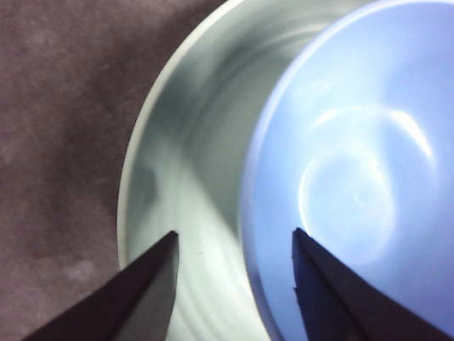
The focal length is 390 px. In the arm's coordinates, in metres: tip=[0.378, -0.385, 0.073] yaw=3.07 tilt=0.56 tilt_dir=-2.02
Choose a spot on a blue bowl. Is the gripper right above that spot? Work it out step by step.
Blue bowl: at (376, 153)
Where the gripper would land: (240, 241)
Gap right in the image ≈ 0.068 m
Gap up in the image ≈ 0.034 m
Image right, in the arm's axes = (cos(yaw), sin(yaw)) = (cos(3.07), sin(3.07)) = (-0.997, 0.072)
Image up, in the arm's axes = (-sin(yaw), cos(yaw)) = (-0.072, -0.997)
Move = gap right × image right + gap up × image up = 0.068 × (-0.997, 0.072) + 0.034 × (-0.072, -0.997) = (-0.070, -0.029) m
New position = tip + move = (0.378, -0.385) + (-0.070, -0.029) = (0.308, -0.414) m
Length of the move = √((-0.070)² + (-0.029)²) = 0.076 m
Lined up (within 0.02 m)? 0.076 ≥ 0.02, so no
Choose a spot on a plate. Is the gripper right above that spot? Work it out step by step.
Plate: at (182, 169)
Where the gripper would land: (240, 241)
Gap right in the image ≈ -0.017 m
Gap up in the image ≈ 0.026 m
Image right, in the arm's axes = (cos(yaw), sin(yaw)) = (cos(3.07), sin(3.07)) = (-0.997, 0.072)
Image up, in the arm's axes = (-sin(yaw), cos(yaw)) = (-0.072, -0.997)
Move = gap right × image right + gap up × image up = -0.017 × (-0.997, 0.072) + 0.026 × (-0.072, -0.997) = (0.015, -0.027) m
New position = tip + move = (0.378, -0.385) + (0.015, -0.027) = (0.393, -0.412) m
Length of the move = √(0.015² + (-0.027)²) = 0.031 m
Lined up (within 0.02 m)? 0.031 ≥ 0.02, so no
